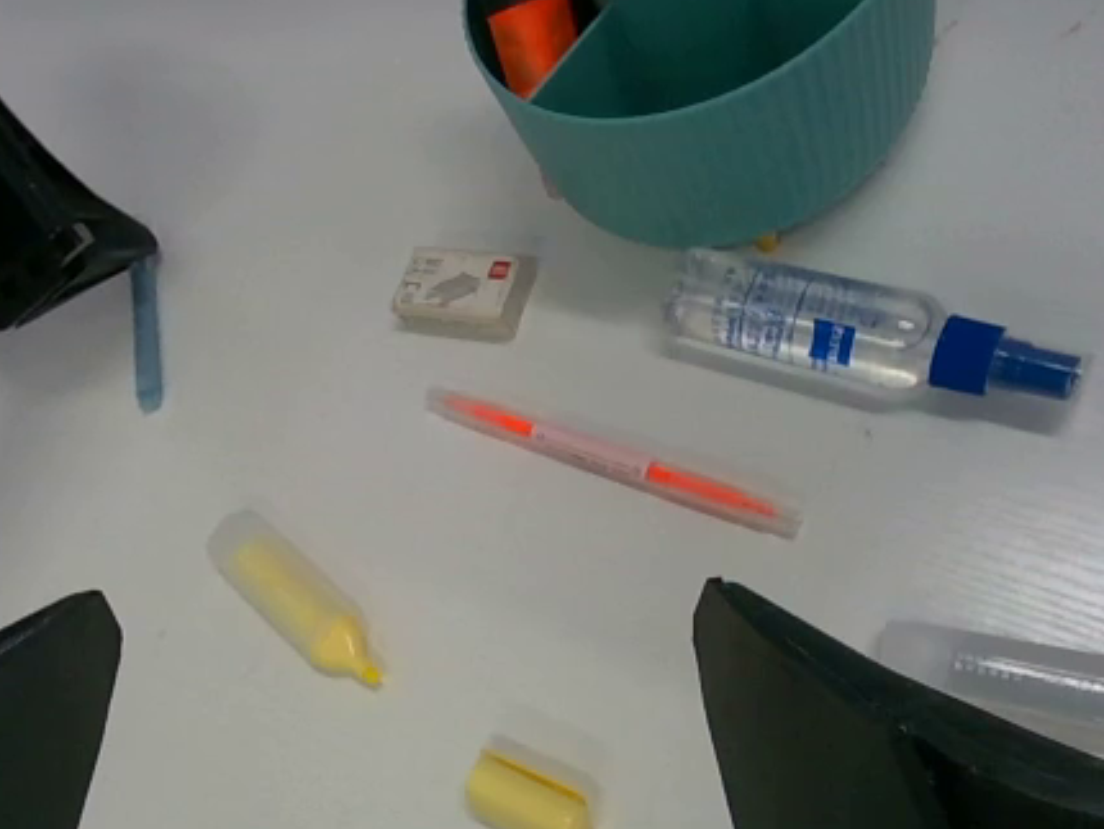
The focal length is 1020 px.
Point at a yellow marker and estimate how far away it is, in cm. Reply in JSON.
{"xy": [293, 596], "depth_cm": 39.1}
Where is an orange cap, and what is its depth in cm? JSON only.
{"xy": [532, 39], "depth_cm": 32.9}
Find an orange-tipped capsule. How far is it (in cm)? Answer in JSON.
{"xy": [1077, 691], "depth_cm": 26.8}
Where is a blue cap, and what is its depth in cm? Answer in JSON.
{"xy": [969, 355], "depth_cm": 30.2}
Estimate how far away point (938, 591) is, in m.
0.303
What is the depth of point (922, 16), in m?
0.307
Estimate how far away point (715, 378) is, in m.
0.361
